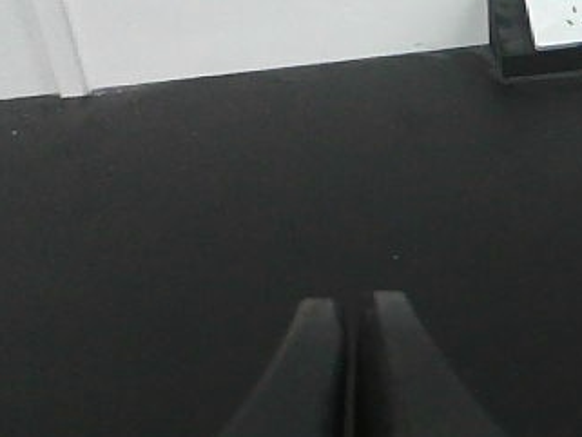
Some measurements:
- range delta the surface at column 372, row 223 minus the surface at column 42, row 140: -19.8 centimeters.
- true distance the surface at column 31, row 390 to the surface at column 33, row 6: 46.4 centimeters.
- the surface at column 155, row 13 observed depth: 89.2 centimeters.
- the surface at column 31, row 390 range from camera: 55.9 centimeters.
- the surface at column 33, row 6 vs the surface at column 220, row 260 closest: The surface at column 220, row 260.
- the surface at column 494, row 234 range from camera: 61.4 centimeters.
